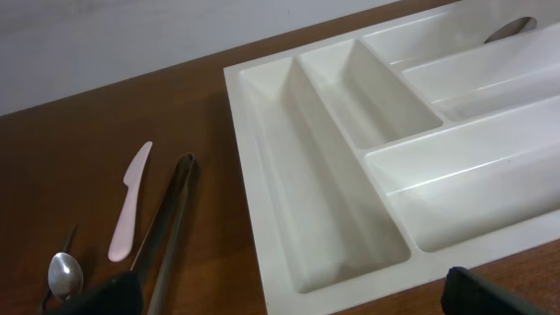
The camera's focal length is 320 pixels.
Ignoring left-right and up-down, how far ahead of the fingers along the approach axis is the spoon at (63, 271) (cm)? Round it. 13 cm
If the hand keeps moving straight where it points, how far until the fingertips are level with the white plastic knife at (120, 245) (cm)? Round it. 16 cm
How big is the sideways gap from the hand to the spoon at (63, 271), and which way (cm)? Round it. left by 19 cm
Which way is the white plastic knife from the gripper, left or right? left
